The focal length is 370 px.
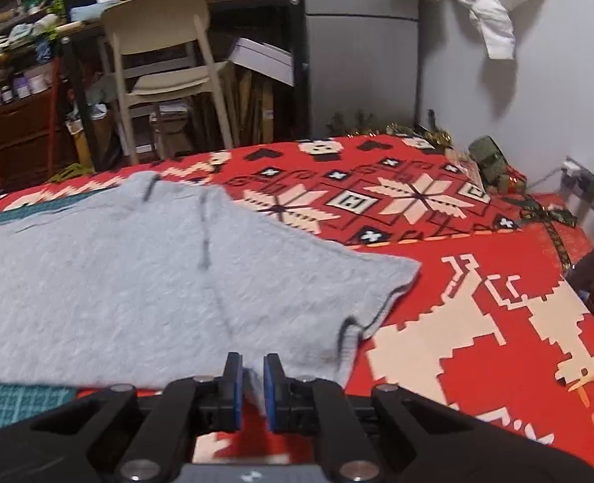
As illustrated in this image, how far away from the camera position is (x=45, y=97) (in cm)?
128.5

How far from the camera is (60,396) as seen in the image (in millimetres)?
162

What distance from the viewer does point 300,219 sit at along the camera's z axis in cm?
29.9

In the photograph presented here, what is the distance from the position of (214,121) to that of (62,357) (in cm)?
146.7

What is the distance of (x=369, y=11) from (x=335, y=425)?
1.593 m

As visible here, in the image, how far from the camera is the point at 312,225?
291 mm

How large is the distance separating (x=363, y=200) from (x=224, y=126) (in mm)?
954

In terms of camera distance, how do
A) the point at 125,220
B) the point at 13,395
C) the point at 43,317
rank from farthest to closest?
1. the point at 125,220
2. the point at 43,317
3. the point at 13,395

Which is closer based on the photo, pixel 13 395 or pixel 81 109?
pixel 13 395

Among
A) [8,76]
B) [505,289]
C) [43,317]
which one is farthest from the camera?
[8,76]

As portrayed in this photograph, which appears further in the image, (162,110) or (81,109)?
(162,110)

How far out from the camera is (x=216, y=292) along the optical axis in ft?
0.719

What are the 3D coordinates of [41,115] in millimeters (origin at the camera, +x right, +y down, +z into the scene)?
(-1122, -604, 1326)

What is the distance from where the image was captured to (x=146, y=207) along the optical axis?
30.2 cm

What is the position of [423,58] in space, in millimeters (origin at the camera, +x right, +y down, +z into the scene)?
(601, -849, 1508)

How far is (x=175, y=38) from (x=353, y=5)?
734 millimetres

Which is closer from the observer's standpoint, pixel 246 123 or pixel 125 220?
pixel 125 220

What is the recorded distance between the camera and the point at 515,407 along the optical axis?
0.155 metres

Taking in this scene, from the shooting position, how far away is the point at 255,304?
0.212 m

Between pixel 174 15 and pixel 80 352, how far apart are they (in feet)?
3.540

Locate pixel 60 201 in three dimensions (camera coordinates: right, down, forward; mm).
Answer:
(-261, -50, 355)

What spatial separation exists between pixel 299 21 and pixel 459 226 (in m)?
1.339

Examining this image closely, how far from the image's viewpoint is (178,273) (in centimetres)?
23.4
